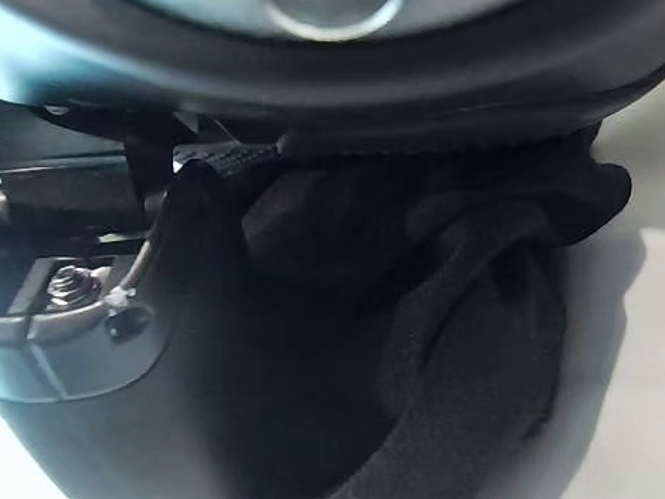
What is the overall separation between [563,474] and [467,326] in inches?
1.19

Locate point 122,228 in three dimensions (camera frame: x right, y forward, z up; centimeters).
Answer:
(-3.6, 7.1, 0.4)

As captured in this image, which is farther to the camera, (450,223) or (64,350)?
(450,223)

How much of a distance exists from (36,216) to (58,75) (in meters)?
0.03

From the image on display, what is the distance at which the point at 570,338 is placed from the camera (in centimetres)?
9.9

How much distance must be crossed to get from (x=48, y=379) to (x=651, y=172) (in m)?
0.12

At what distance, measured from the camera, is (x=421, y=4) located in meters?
0.06

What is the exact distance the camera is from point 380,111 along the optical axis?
0.225 ft

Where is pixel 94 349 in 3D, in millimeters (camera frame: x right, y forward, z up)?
(-35, 61, -15)

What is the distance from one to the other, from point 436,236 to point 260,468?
0.192ft

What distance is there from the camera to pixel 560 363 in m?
0.10

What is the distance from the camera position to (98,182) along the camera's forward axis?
67 mm

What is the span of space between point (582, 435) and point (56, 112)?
0.367 feet

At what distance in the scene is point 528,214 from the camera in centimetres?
9.3

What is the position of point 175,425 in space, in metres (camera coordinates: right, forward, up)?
(-0.027, 0.072, -0.030)

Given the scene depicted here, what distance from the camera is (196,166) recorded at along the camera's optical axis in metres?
0.07

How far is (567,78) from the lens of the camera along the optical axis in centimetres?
7.0

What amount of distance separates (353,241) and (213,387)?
0.04 metres

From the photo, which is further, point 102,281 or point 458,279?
point 458,279

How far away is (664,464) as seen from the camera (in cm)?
7.4

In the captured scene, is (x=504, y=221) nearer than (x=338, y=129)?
No
